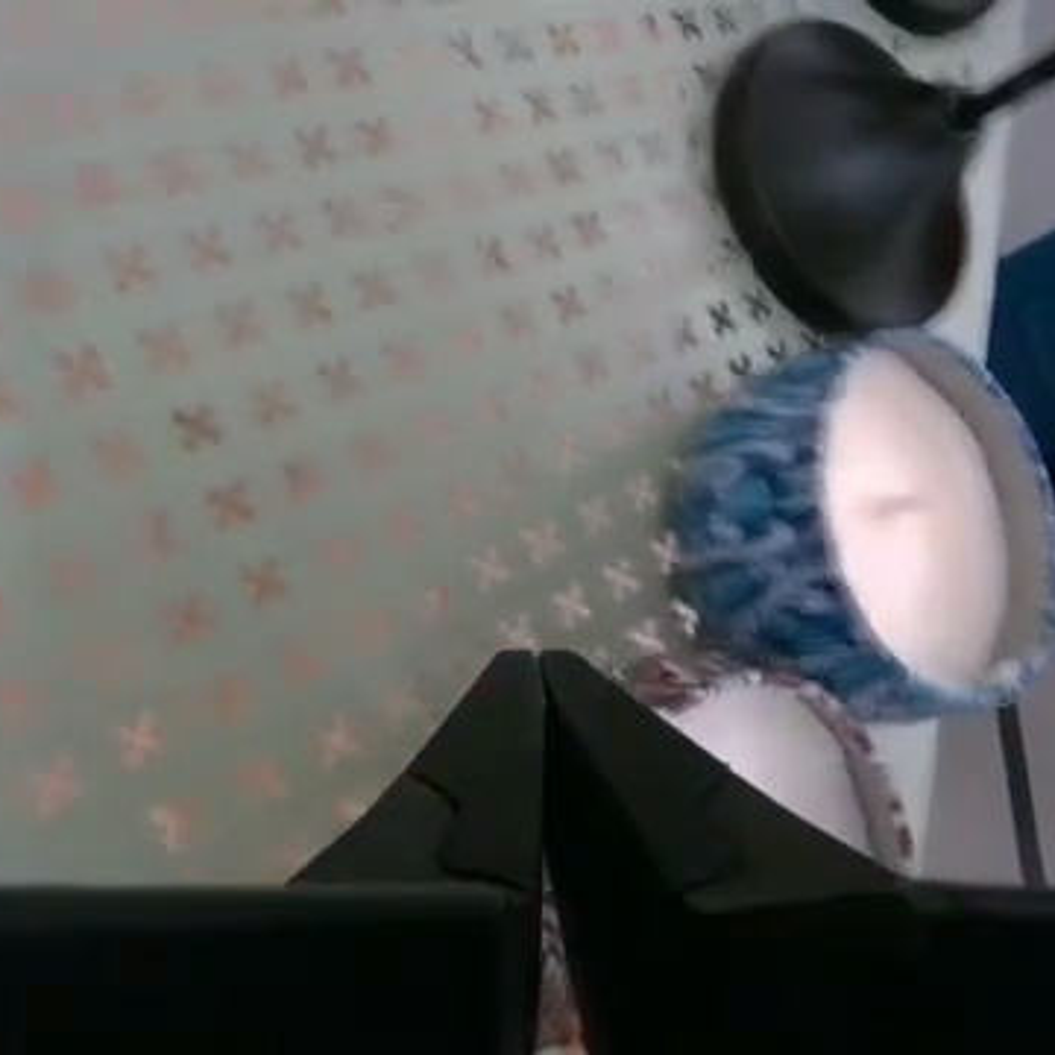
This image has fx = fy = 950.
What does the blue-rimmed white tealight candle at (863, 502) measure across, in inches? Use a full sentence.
The span of the blue-rimmed white tealight candle at (863, 502) from edge to edge is 2.6 inches.
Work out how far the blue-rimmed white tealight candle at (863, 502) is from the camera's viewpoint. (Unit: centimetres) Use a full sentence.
Looking through the camera, the blue-rimmed white tealight candle at (863, 502) is about 15.1 centimetres away.
